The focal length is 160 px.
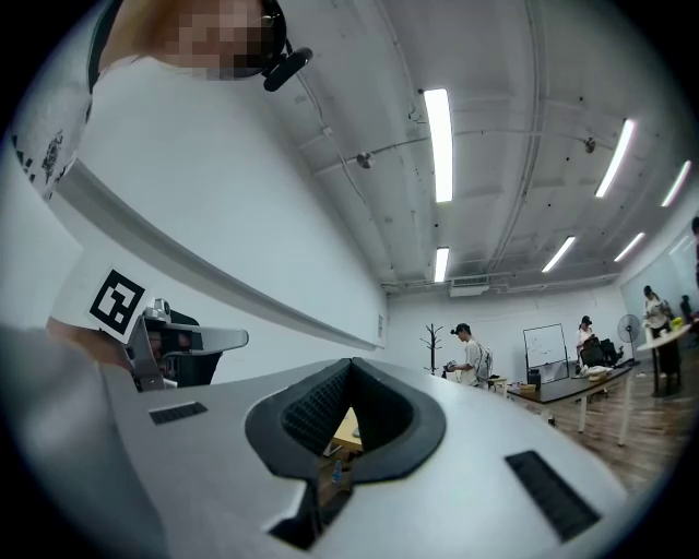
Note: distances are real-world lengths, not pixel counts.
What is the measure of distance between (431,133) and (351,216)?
5.747ft

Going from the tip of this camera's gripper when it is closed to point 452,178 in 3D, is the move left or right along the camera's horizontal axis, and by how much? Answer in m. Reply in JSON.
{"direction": "right", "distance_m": 1.118}

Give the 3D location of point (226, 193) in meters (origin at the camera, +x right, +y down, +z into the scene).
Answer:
(-0.909, -0.618, 0.967)

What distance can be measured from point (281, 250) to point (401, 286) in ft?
12.261

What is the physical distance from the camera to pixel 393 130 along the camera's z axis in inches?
60.62

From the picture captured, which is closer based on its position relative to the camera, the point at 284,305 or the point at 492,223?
the point at 284,305

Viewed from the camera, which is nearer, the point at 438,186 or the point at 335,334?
the point at 438,186

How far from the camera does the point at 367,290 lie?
348.6cm

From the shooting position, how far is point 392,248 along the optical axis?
136.87 inches

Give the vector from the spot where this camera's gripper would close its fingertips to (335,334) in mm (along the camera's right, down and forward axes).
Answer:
(-213, 800, 2287)

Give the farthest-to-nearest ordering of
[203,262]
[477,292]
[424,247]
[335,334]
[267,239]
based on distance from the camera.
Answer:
[477,292] > [424,247] > [335,334] > [267,239] > [203,262]

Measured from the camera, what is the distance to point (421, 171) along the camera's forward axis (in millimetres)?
1818

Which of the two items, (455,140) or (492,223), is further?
(492,223)

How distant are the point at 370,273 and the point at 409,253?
0.987 metres

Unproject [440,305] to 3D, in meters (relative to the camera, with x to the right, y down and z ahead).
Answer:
(2.607, 0.792, 4.399)

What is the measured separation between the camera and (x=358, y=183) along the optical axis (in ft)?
7.447

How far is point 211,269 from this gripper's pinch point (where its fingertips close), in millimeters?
1306

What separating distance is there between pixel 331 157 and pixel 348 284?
1.849 metres

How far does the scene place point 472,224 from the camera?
2691mm

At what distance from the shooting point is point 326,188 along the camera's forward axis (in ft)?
7.408

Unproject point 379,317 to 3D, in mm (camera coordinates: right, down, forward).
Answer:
(741, 1007, 4117)

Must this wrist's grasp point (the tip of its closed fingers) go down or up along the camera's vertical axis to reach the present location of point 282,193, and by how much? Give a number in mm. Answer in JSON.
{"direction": "up", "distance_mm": 899}

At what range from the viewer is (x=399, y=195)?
238.6 centimetres

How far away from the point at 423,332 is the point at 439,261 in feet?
7.881

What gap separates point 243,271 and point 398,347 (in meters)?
4.443

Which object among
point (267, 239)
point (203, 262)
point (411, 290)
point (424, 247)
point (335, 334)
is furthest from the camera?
point (411, 290)

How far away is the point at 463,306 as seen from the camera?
4101 millimetres
